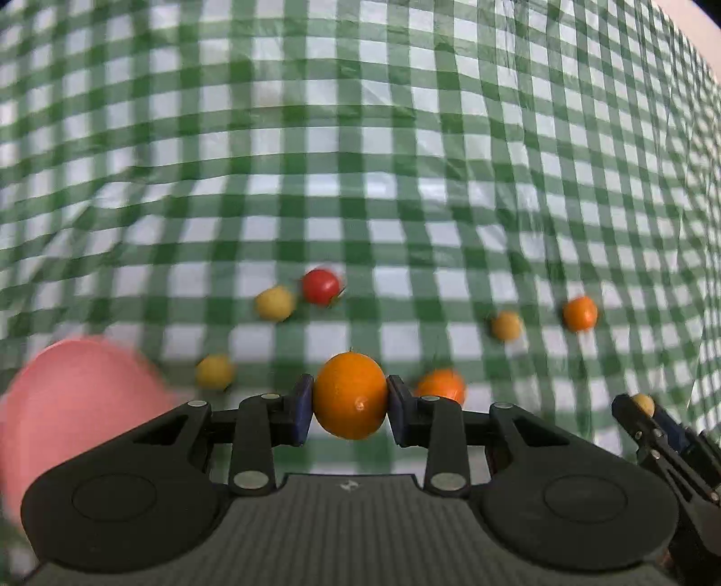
Which of the small orange fruit seen at column 446, row 383 or the red tomato is the shorter distance from the camera?

The small orange fruit.

I'm curious how wide the red tomato is.

Roughly 32 mm.

I need the actual distance from the small orange fruit seen at column 446, row 383 to the red tomato seen at column 321, row 286, not the on-screen one.

Roughly 123 mm.

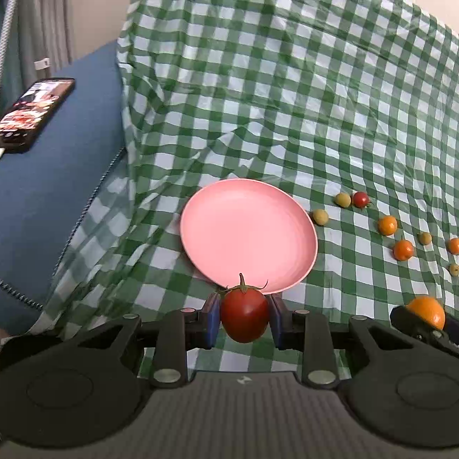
Which of the red tomato seen at column 244, row 311 or the pink plate is the shorter distance from the camera?

The red tomato.

I need the actual distance from the blue cushion seen at column 32, row 201 to the red tomato seen at column 244, row 311, not the on-screen one.

Roughly 246 mm.

